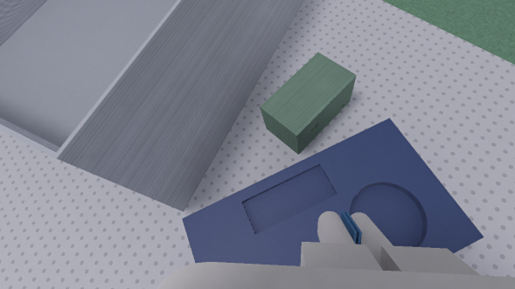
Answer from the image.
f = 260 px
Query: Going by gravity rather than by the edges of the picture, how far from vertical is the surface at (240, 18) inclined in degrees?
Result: 0
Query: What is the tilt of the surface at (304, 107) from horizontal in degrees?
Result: 0
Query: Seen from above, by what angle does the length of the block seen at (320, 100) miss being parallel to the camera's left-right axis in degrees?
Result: 44
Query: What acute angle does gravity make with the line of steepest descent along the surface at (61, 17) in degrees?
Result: 90
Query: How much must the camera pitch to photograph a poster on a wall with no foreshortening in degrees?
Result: 63
